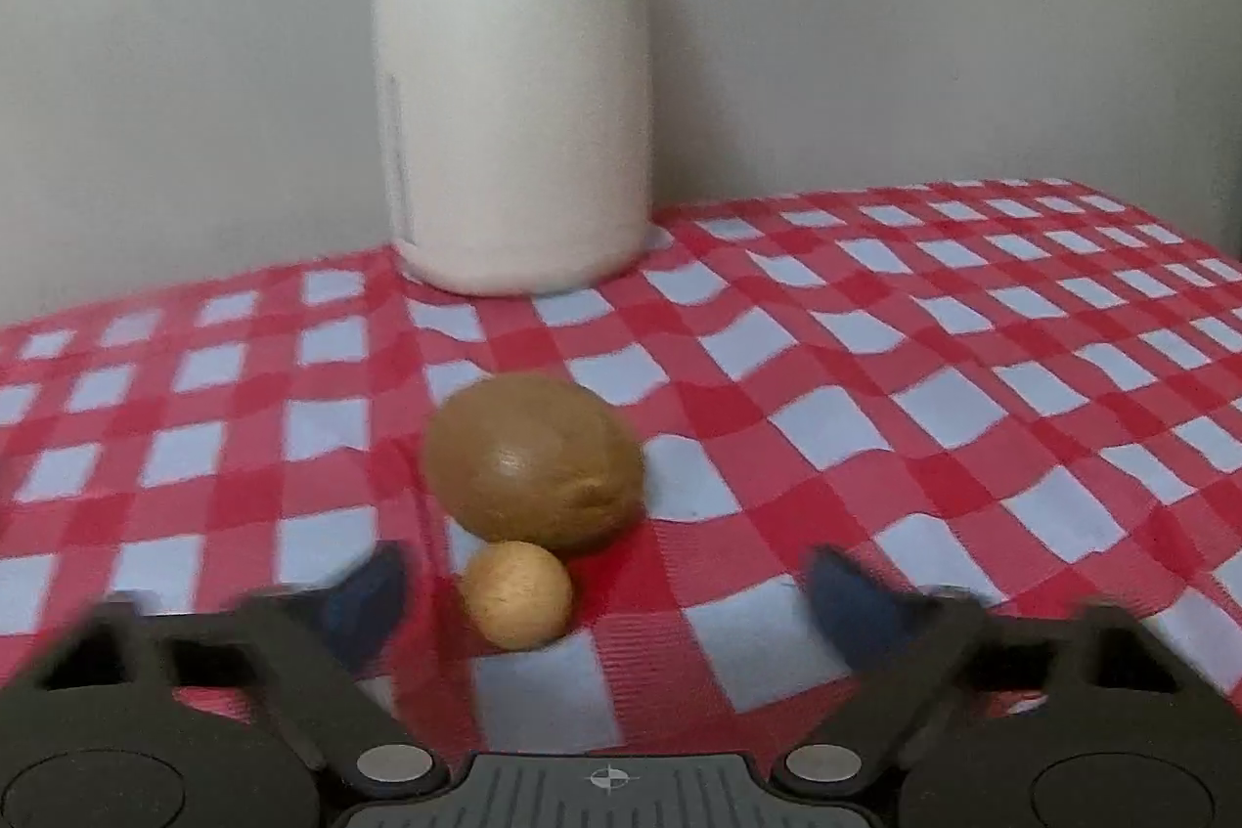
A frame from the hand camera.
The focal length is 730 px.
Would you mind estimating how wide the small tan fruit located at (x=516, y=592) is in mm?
About 25 mm across.

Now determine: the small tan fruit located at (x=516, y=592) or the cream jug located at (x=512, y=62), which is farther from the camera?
The cream jug is the farther one.

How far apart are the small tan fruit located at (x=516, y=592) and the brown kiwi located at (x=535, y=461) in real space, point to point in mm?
That's roughly 31 mm.

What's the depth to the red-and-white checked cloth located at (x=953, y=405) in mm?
237 mm or so.

